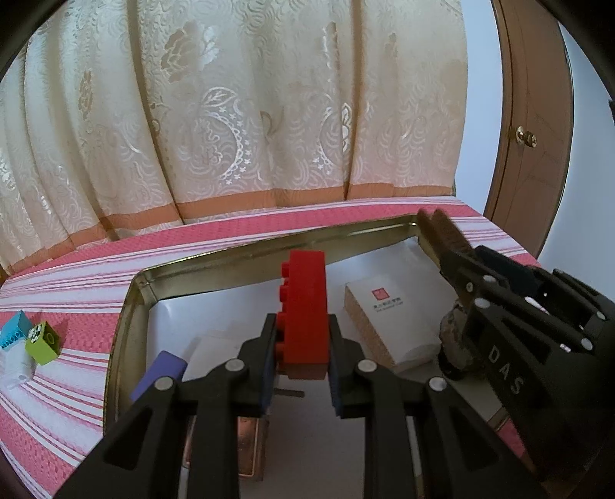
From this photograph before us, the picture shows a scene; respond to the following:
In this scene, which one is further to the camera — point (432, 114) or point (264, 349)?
point (432, 114)

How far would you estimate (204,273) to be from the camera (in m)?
0.19

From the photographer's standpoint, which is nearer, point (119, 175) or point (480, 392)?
point (480, 392)

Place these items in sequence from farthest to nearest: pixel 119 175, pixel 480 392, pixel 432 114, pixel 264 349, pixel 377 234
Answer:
1. pixel 432 114
2. pixel 119 175
3. pixel 377 234
4. pixel 480 392
5. pixel 264 349

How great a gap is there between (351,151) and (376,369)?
331 mm

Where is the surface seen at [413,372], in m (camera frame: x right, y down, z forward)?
(0.079, 0.077, 0.139)

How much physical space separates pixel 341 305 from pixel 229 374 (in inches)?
5.37

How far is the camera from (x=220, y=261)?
19.0 centimetres

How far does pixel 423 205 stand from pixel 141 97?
0.49 m

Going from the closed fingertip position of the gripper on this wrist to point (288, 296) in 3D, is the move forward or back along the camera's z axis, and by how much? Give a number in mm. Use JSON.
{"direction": "back", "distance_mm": 23}

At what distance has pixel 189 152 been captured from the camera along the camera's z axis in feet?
0.91

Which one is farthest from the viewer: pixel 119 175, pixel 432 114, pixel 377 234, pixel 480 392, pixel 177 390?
pixel 432 114

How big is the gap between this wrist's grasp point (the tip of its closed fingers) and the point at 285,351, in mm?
40

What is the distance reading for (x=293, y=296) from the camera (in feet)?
0.35

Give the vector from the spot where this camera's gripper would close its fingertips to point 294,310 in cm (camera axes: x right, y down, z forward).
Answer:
(-0.3, -1.3, -2.8)

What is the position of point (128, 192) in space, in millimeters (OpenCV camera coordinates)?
(-266, -108, 280)

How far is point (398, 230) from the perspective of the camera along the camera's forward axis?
239 millimetres

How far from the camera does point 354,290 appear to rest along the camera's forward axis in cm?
17.3

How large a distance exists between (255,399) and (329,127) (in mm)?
335

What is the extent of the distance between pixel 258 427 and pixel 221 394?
0.06m

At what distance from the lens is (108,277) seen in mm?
238

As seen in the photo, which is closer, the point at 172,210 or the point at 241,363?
the point at 241,363

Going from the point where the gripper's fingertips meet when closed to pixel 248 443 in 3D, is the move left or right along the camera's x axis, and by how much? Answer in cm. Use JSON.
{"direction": "left", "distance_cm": 2.6}

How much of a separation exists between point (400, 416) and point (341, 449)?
0.271 feet

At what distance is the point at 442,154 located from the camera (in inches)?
13.73

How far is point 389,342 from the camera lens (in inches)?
5.30

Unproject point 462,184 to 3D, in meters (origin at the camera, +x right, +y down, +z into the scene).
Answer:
(0.424, -0.204, 0.484)
